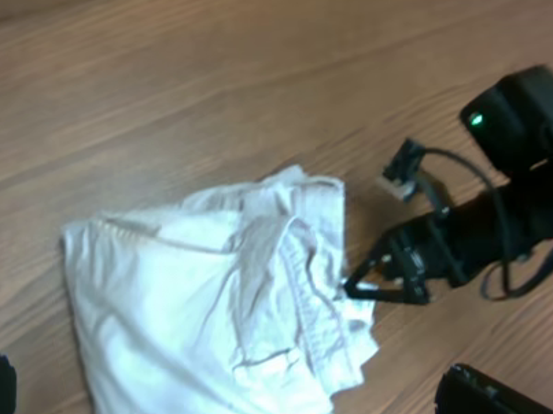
- What's the z-distance of the surface at (185, 183) from the camera? Use inches. No need to be exact. Spell it out.
- eighteen inches
- Give the 3D distance separating the surface at (59, 95) and the surface at (121, 203). Use inches. No need to be exact. Spell it out.
- five inches
- The surface at (157, 6) is how far from the camera? Use inches. No need to be exact. Spell it out.
- twenty inches
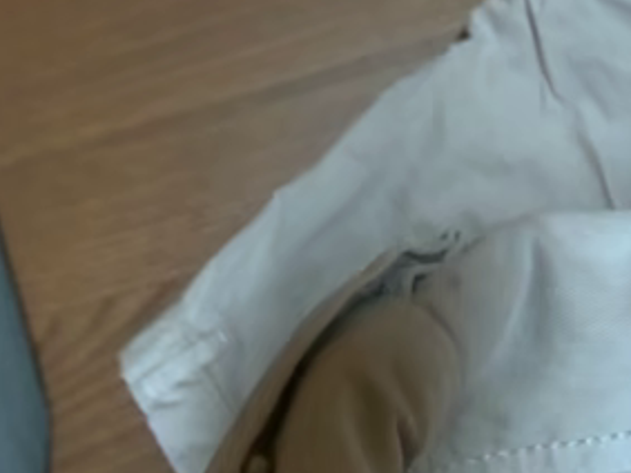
- What's the z-distance of the surface at (204, 266) from the camera? Use inches. No need to be exact. Spell it out.
- sixteen inches
- Give the 3D distance separating the surface at (204, 266) and the surface at (199, 45). Use inches. No need to be exact. Spell it out.
- five inches
- The surface at (491, 362) is how far from the camera? Use inches. No need to be exact. Spell it out.
- ten inches
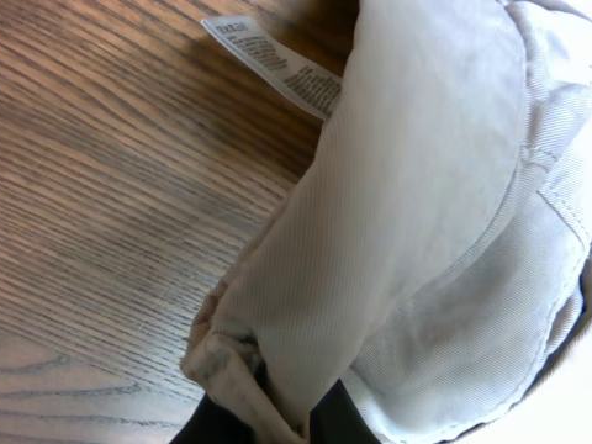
- What's the z-distance of the surface at (443, 48) from the camera? Use inches. No need to be exact. Spell it out.
- six inches
- Give the 3D distance separating the surface at (538, 265) and the surface at (514, 390). Use inches. No need to be exact. Spell it out.
- two inches
- The surface at (234, 374) is how far from the camera? Use inches. No need to be exact. Spell it out.
- three inches
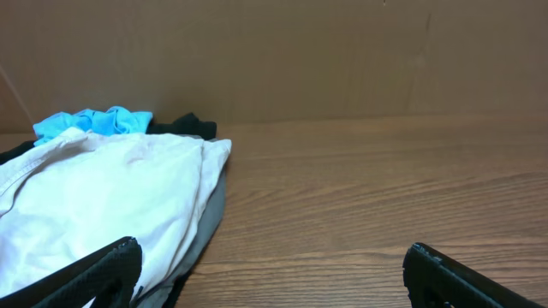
- What's the z-distance of the surface at (233, 251) from the camera? Use inches. No need to be exact. Spell it out.
- twelve inches
- Give the 3D distance separating the surface at (233, 251) and the surface at (498, 168). Use inches. No need to be exact. Spell it out.
- seventeen inches
- The surface at (498, 168) is how far from the camera? Use inches. No need to be exact. Spell it out.
- eighteen inches
